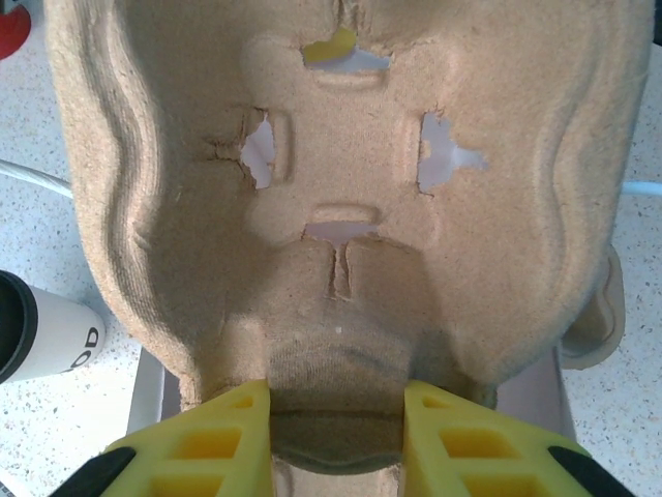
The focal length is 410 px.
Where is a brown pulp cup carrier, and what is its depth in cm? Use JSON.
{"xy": [341, 176], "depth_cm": 11.6}
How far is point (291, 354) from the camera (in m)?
0.084
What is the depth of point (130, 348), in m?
0.381
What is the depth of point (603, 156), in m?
0.075
